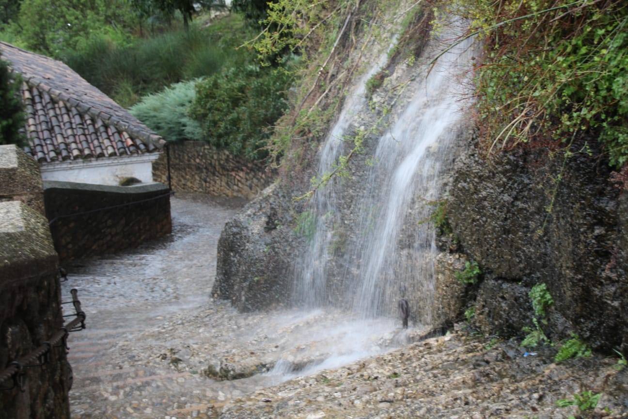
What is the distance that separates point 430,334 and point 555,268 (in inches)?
58.6

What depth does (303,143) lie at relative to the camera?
8.77 m

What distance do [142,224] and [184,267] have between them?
2.76 m

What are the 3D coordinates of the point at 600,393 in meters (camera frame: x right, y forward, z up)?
(1.63, 3.71, -1.05)

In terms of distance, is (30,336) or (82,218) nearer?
(30,336)

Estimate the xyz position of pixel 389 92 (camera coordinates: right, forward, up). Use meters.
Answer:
(0.86, 7.38, 1.33)

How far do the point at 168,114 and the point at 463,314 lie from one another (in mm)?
17747

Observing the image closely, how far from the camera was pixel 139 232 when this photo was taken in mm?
14539

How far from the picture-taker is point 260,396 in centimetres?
520

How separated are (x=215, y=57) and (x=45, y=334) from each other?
21584 mm

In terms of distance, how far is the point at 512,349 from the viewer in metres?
4.79

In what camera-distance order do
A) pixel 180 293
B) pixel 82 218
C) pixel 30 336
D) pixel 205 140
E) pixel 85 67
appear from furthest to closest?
pixel 85 67 → pixel 205 140 → pixel 82 218 → pixel 180 293 → pixel 30 336

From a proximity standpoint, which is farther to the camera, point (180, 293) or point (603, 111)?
point (180, 293)

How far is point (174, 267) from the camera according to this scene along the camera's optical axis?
1238cm

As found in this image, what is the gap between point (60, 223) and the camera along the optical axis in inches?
473

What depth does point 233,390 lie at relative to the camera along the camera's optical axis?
6.05 m

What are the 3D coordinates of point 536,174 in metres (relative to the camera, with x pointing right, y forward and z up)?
(1.59, 4.64, 0.25)

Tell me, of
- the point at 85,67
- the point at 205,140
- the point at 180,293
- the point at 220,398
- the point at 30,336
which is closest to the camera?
the point at 30,336

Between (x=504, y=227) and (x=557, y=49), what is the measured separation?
1.38 metres

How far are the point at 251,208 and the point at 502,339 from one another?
4.75 m

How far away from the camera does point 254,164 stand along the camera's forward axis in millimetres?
18266

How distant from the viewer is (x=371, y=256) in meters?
7.06
